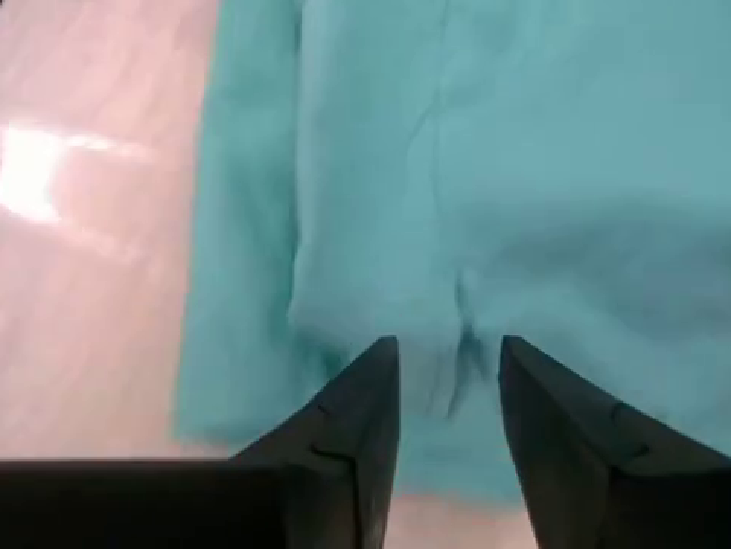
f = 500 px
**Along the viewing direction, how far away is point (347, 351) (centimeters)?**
The camera is 15.1 cm from point (347, 351).

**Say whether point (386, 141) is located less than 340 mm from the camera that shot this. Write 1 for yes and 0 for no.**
1

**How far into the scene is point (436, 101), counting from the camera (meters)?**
It's roughly 0.163 m from the lens.

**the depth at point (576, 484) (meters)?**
Approximately 0.069 m.

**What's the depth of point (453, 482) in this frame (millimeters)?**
Roughly 152 mm.

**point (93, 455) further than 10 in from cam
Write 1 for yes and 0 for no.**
0

